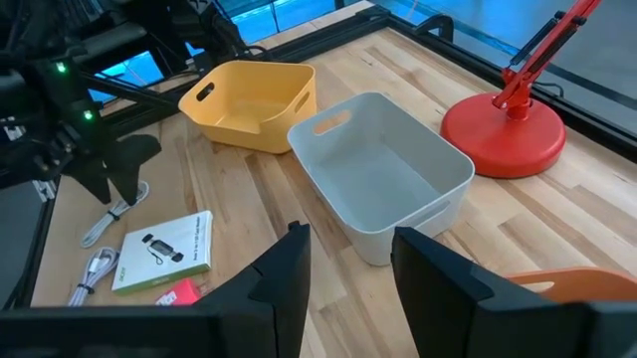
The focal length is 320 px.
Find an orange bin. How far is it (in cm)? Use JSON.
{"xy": [253, 97], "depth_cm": 59.6}
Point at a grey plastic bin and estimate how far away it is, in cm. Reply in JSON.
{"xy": [390, 174], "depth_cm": 42.9}
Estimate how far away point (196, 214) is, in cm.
43.0
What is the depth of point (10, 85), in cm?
30.6
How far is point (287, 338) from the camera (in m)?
0.070
